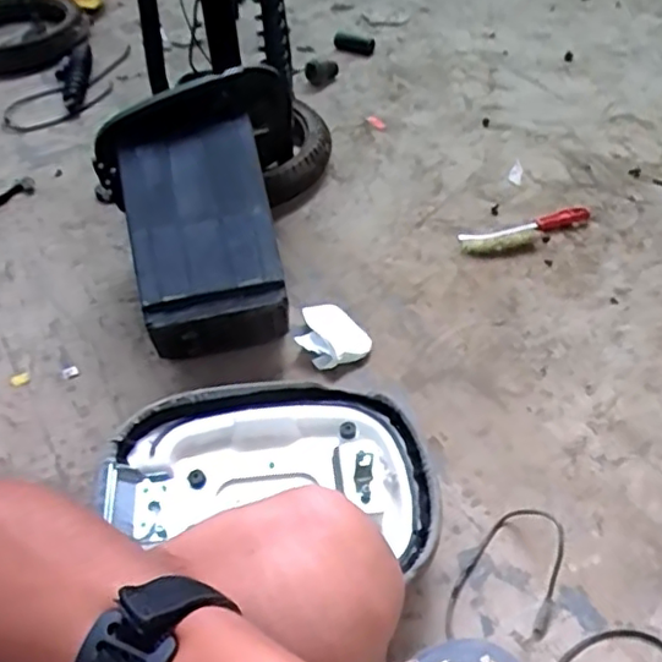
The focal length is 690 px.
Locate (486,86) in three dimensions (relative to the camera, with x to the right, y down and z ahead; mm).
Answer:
(315, -496, 1413)

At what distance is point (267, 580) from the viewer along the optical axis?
0.988 ft

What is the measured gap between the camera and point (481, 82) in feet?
4.67

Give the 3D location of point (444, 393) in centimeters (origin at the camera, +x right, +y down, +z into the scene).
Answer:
(15.2, 8.3, 92.8)

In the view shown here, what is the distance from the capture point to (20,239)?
3.488ft

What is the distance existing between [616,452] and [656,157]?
0.65m

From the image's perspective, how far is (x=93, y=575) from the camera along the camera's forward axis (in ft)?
0.88

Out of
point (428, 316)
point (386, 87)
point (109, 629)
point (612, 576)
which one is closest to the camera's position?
point (109, 629)

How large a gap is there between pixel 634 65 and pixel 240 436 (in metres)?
1.21

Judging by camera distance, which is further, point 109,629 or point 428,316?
point 428,316

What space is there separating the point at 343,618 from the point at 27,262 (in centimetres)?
91.9

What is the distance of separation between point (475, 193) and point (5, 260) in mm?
766

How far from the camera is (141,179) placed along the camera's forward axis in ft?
2.89

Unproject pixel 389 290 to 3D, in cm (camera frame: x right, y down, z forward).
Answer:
(8.9, -6.1, 105.1)

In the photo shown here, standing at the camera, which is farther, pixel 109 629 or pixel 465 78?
pixel 465 78

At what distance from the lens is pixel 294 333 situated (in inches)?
39.05

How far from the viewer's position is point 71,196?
1133 millimetres

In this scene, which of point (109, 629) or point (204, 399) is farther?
point (204, 399)

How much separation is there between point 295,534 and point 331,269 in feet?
2.55

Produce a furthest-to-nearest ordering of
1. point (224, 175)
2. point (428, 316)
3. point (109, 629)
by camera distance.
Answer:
point (428, 316)
point (224, 175)
point (109, 629)

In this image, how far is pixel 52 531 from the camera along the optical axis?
0.943ft

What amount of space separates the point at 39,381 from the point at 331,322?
0.40 m

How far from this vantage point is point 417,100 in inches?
54.77
